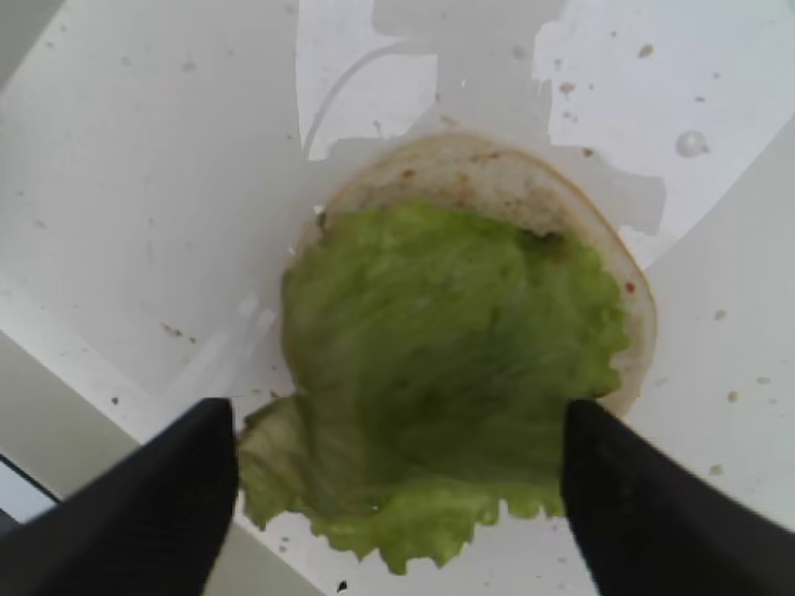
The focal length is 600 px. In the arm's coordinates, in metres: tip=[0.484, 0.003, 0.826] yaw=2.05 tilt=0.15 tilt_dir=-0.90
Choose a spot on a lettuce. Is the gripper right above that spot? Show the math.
Lettuce: at (436, 397)
Going straight down, the gripper lands at: (404, 427)
Error right in the picture ≈ 0.007 m
Error up in the picture ≈ 0.007 m
Picture right, in the arm's axes = (cos(yaw), sin(yaw)) = (cos(2.05), sin(2.05)) = (-0.461, 0.887)
Picture up, in the arm's axes = (-sin(yaw), cos(yaw)) = (-0.887, -0.461)
Move = error right * picture right + error up * picture up = 0.007 * (-0.461, 0.887) + 0.007 * (-0.887, -0.461) = (-0.009, 0.003) m
Target = tip + move = (0.484, 0.003) + (-0.009, 0.003) = (0.475, 0.006) m
Distance to move = sqrt((-0.009)^2 + 0.003^2) = 0.009 m
Lined up (within 0.02 m)? 0.009 < 0.02, so yes
